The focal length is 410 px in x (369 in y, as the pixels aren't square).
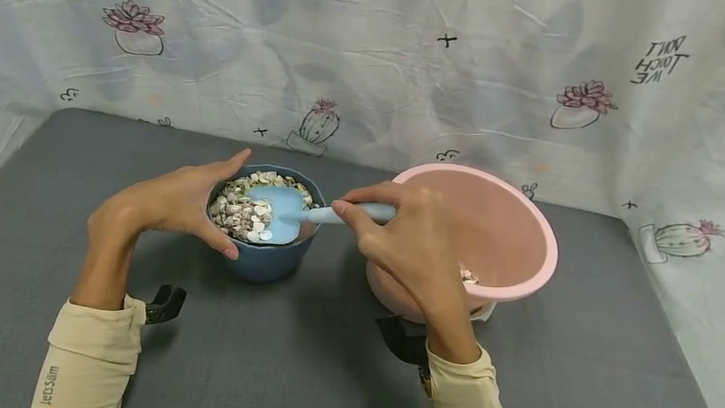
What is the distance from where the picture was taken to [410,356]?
15.12 inches

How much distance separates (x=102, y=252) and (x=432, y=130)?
19.78 inches

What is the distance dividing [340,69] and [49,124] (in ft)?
1.621

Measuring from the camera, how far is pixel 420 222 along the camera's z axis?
332mm

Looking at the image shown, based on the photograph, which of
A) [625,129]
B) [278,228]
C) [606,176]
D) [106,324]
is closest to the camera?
[106,324]

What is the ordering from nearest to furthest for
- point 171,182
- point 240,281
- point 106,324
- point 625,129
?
point 106,324 → point 171,182 → point 240,281 → point 625,129

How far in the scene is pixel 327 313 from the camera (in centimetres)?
52.4

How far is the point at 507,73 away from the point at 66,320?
59.0 cm

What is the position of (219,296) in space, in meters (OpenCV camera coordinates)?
(-0.181, 0.130, 0.495)

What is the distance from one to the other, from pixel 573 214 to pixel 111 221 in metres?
0.739

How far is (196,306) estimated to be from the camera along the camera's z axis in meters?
0.476

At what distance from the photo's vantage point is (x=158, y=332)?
44.1 cm

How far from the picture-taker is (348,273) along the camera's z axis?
57.1 centimetres

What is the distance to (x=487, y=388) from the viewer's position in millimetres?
331

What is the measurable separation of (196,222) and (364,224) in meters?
0.169

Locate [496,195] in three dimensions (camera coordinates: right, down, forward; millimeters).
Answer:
(158, -11, 520)

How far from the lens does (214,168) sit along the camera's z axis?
42.3 centimetres

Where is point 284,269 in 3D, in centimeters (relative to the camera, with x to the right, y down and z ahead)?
(-10.3, 9.5, 52.6)

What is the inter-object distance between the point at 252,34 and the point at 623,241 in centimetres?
69.9

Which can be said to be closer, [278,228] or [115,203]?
[115,203]

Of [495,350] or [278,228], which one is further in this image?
[495,350]

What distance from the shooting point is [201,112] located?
0.651m

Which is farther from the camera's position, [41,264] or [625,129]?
[625,129]
